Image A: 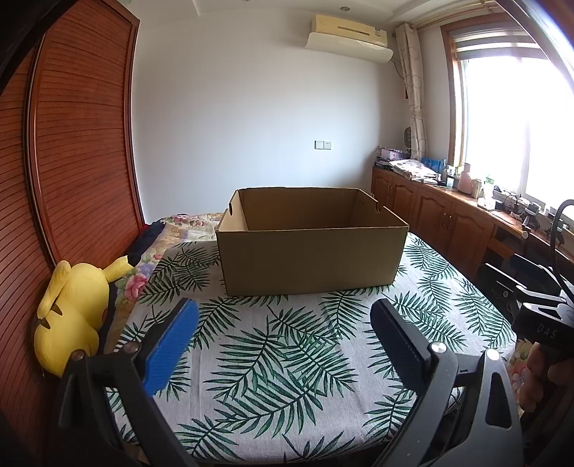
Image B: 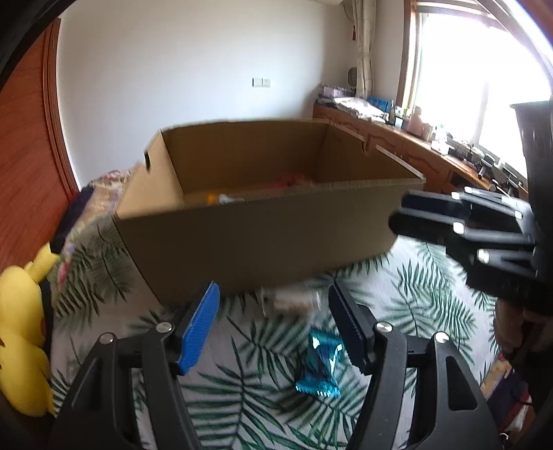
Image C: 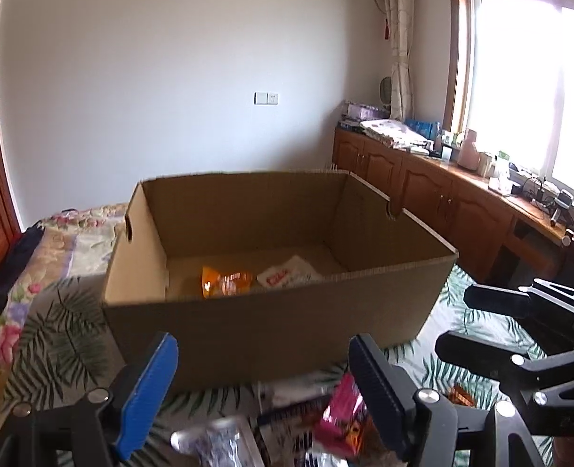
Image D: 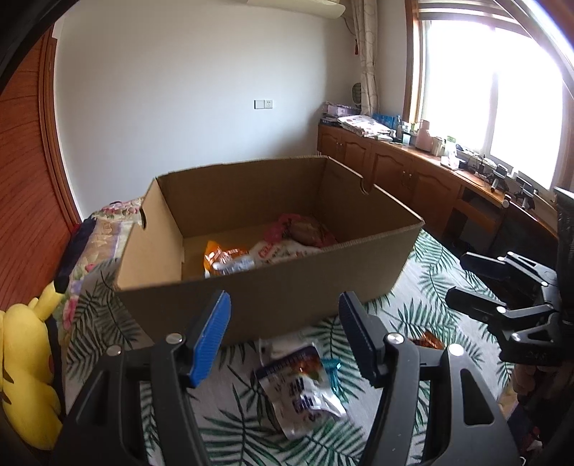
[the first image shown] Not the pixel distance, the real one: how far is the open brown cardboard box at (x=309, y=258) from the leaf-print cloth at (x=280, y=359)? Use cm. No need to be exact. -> 15 cm
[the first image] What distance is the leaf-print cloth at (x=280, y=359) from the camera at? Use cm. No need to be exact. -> 25 cm
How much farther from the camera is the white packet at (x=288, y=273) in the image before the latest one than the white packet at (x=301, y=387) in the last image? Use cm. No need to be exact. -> 22 cm
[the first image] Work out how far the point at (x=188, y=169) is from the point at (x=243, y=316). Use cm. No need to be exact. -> 198 cm
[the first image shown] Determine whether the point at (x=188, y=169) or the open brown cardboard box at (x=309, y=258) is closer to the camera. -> the open brown cardboard box at (x=309, y=258)
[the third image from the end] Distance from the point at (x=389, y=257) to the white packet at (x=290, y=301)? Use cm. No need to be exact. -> 16 cm
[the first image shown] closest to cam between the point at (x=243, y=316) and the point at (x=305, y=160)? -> the point at (x=243, y=316)
